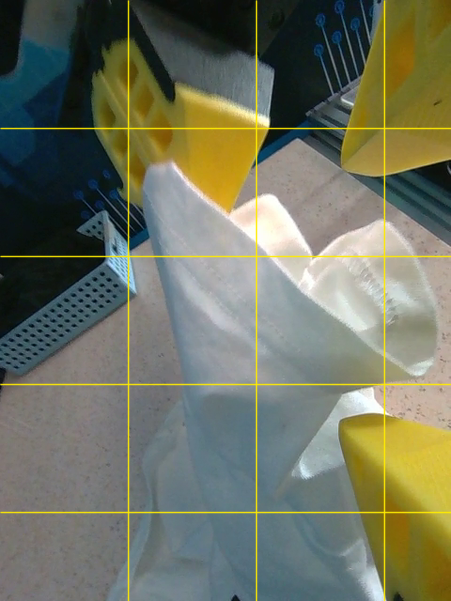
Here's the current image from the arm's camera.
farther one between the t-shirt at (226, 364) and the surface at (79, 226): surface at (79, 226)
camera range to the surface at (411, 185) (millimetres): 455
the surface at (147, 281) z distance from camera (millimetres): 632
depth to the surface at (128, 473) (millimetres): 407
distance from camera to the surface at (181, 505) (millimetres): 351
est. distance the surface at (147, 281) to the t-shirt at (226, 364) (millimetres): 549
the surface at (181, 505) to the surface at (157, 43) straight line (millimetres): 369
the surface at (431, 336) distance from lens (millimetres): 97
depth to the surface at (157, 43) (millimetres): 104
